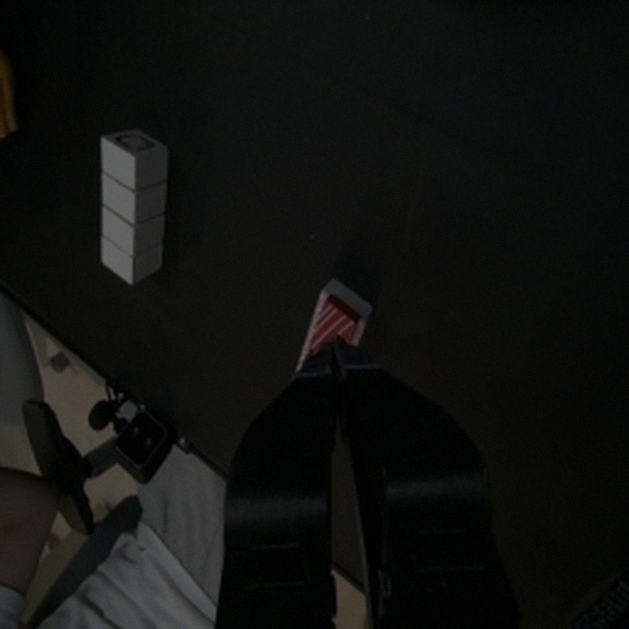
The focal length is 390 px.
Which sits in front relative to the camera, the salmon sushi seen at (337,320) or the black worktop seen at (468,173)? I'd say the black worktop.
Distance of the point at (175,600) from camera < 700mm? yep
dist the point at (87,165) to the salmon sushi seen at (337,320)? I'd say 300mm.
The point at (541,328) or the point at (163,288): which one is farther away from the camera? The point at (163,288), it's more distant.
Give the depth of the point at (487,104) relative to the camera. It's roughly 219mm from the lens.
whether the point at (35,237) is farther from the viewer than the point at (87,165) yep
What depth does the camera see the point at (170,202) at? Maybe 356mm.
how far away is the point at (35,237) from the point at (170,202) About 253mm apart.
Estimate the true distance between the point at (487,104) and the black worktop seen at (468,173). Around 30mm, point to point.
